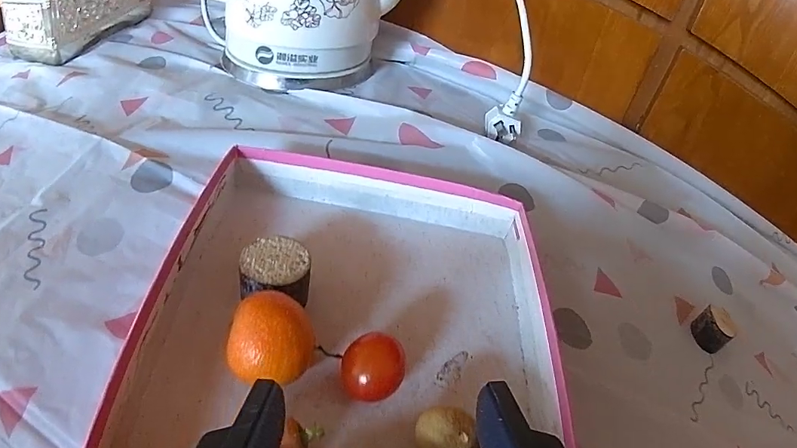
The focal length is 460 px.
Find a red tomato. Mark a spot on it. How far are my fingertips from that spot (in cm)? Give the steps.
Where the fingertips would meet: pixel (377, 389), depth ≈ 13.1 cm
Red tomato: pixel (373, 366), depth ≈ 18.9 cm
Ahead = object depth − fingertip depth = 18.9 − 13.1 = 5.8 cm
Right of the fingertips ≈ -0.2 cm
Down from the fingertips ≈ 0.6 cm
Distance = √(ahead² + right² + down²) = √(5.8² + (-0.2)² + 0.6²) = 5.8 cm
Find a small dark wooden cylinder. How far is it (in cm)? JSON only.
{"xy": [712, 328], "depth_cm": 27.7}
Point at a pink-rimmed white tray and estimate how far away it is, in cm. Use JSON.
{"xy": [522, 226], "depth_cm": 27.1}
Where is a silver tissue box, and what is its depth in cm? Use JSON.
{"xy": [78, 4], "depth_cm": 36.3}
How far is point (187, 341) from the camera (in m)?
0.20
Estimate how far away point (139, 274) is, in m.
0.23
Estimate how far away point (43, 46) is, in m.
0.36
